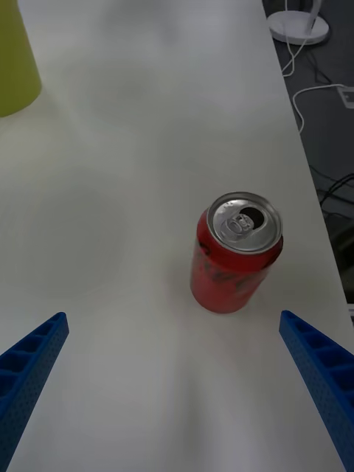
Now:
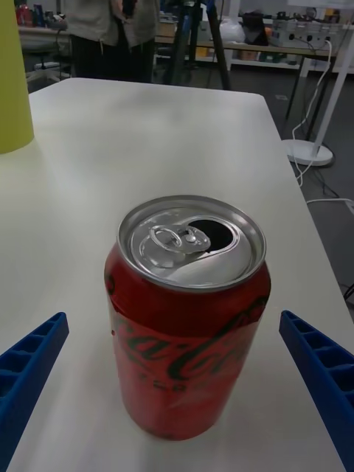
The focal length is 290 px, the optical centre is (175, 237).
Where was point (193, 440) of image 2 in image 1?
[236, 313]
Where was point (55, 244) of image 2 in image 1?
[112, 199]
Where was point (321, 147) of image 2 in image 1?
[316, 20]
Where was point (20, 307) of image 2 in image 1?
[108, 251]
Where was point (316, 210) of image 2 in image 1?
[307, 101]
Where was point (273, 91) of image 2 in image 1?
out of view
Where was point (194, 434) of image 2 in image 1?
[237, 310]
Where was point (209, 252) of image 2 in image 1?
[252, 230]
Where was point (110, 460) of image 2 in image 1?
[195, 327]
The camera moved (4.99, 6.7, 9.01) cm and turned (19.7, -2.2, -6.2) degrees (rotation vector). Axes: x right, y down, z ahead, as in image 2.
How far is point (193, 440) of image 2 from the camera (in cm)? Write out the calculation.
Same point in image 1: (236, 313)
Lens distortion: small
With the camera's turn undone = (236, 313) rotated by (-19.7, 2.2, 6.2) degrees = (243, 445)
Parallax in x = 243 - 193 = 50 px
Pixels from centre = 243 - 175 = 68 px
Depth = (focal length * move right - pixels from centre * move ahead) / parallax = (290 * 4.99 - 68 * 9.01) / 50 = (1447.1 - 612.68) / 50 = 834.42 / 50 = 16.7 cm
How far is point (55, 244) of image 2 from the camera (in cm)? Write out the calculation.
Same point in image 1: (112, 199)
Lens distortion: small
With the camera's turn undone = (112, 199) rotated by (-19.7, 2.2, 6.2) degrees = (122, 294)
Parallax in x = 122 - 55 = 67 px
Pixels from centre = 122 - 175 = -53 px
Depth = (focal length * move right - pixels from centre * move ahead) / parallax = (290 * 4.99 - (-53) * 9.01) / 67 = (1447.1 - (-477.53)) / 67 = 1924.63 / 67 = 28.7 cm
